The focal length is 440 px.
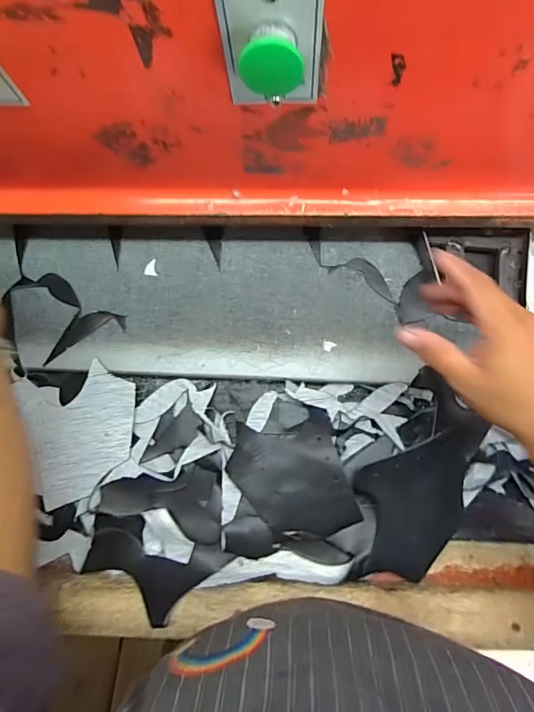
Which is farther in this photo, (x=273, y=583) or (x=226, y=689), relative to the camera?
(x=273, y=583)

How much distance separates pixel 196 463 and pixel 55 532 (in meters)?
0.14

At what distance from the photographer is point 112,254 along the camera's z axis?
0.49 m

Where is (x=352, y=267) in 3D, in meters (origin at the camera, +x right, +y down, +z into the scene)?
(0.096, -0.100, 0.474)

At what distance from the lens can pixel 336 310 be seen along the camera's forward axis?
1.536 ft

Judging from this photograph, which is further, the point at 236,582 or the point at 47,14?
the point at 236,582

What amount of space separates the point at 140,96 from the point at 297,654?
36.6 cm

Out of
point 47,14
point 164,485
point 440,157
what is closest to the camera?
point 47,14

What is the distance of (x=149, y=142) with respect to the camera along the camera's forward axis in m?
0.34

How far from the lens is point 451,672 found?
10.31 inches

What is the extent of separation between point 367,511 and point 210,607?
0.16 m

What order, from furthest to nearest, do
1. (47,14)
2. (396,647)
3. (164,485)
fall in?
(164,485), (396,647), (47,14)

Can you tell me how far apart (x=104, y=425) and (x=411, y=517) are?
318mm

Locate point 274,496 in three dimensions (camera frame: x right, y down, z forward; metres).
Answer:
(0.008, 0.133, 0.446)

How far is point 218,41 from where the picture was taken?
0.24 m

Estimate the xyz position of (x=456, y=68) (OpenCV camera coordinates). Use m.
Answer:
(0.123, -0.187, 0.258)

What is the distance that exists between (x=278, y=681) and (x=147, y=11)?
14.43 inches

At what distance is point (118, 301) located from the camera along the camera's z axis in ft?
1.58

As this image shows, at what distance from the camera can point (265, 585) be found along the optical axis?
1.388 ft

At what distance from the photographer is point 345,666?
0.835 feet

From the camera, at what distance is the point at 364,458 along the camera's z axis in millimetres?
458

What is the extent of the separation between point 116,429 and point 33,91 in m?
0.32
